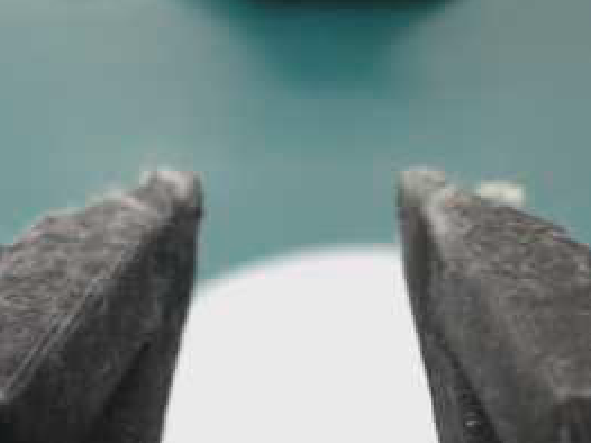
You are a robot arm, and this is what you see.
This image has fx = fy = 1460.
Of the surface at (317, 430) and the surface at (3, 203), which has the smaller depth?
the surface at (317, 430)

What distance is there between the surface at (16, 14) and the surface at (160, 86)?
10.4cm

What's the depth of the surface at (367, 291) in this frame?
49.6cm

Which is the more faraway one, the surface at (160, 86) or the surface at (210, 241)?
the surface at (160, 86)

